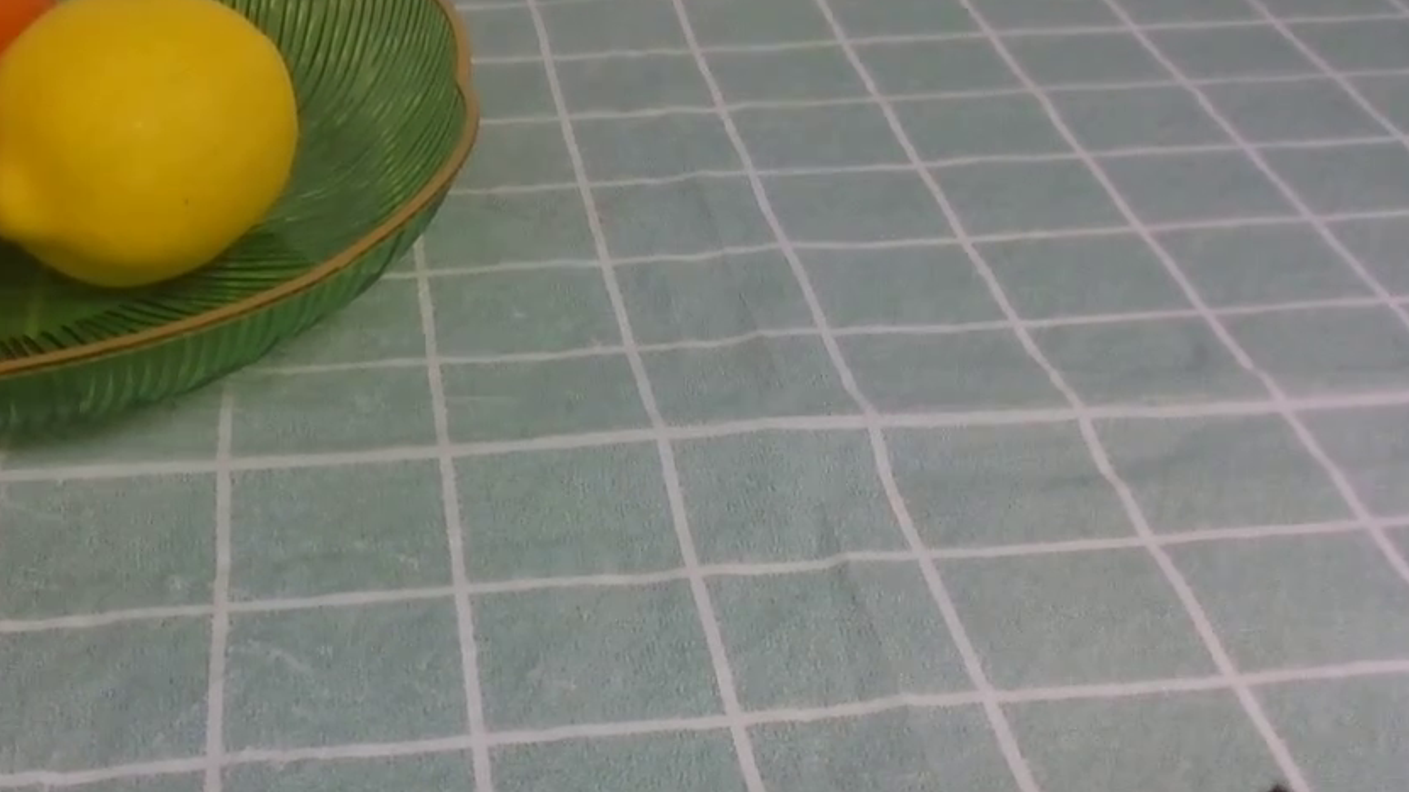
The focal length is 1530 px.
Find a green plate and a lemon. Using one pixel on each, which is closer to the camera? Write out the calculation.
Green plate: pixel (53, 362), depth ≈ 30.8 cm
Lemon: pixel (136, 107), depth ≈ 35.7 cm
Depths: 30.8 < 35.7
Answer: green plate
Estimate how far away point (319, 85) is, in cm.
45.7
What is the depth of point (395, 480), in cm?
33.7
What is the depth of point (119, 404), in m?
0.336
